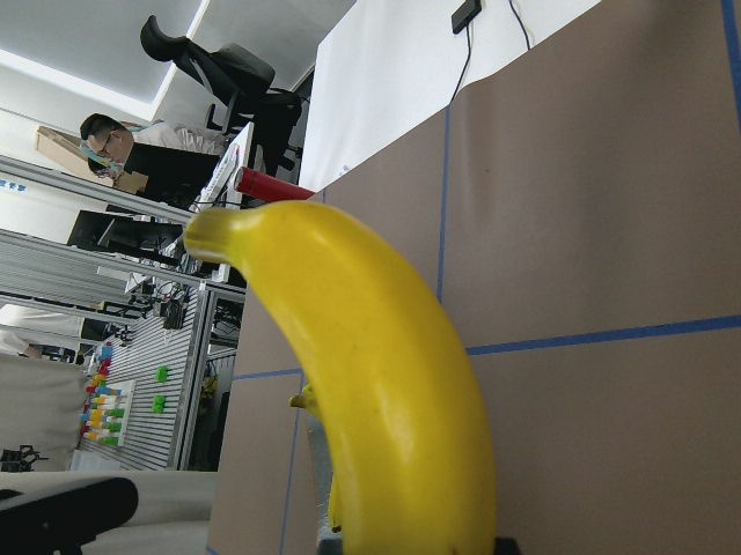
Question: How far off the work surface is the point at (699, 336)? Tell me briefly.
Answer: It's 0 mm up.

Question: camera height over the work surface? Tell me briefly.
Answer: It's 478 mm up.

